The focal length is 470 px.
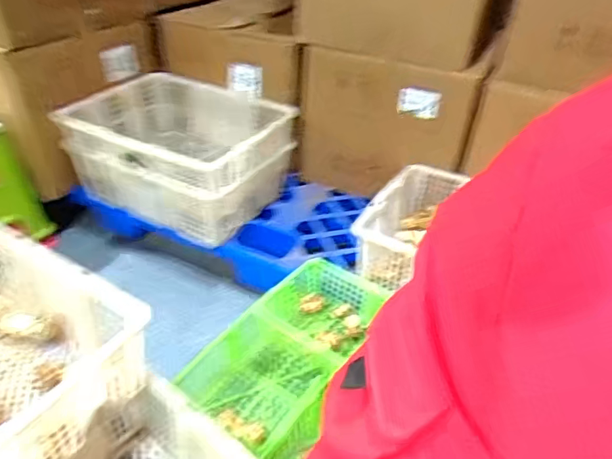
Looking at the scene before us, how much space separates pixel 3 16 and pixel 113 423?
83.7 cm

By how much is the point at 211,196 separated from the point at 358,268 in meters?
0.369

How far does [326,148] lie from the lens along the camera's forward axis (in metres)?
1.333

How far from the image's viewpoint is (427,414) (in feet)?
0.749

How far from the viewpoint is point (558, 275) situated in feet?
0.509

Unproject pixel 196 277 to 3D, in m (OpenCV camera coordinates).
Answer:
(-0.276, 0.122, 1.182)

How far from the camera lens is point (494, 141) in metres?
1.057

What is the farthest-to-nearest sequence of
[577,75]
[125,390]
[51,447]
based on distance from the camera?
[577,75] > [125,390] > [51,447]

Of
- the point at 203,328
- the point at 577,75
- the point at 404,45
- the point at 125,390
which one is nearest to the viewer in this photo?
the point at 125,390

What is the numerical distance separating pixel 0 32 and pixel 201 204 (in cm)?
54.3

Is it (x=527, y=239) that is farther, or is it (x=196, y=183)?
(x=196, y=183)

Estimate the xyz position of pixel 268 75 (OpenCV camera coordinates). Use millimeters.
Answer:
(-94, -385, 1173)

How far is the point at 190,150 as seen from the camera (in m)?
1.268

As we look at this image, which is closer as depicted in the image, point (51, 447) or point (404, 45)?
point (51, 447)

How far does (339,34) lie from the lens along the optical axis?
1.082 metres

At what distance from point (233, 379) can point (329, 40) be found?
0.789m

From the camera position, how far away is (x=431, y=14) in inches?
43.83

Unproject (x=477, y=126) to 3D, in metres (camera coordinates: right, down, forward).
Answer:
(0.388, -0.235, 1.065)

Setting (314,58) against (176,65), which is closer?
(314,58)

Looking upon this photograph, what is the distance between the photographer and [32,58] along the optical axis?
1006mm

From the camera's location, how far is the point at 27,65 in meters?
1.016

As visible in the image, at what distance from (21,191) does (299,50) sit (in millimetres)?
730

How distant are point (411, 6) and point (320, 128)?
372 millimetres
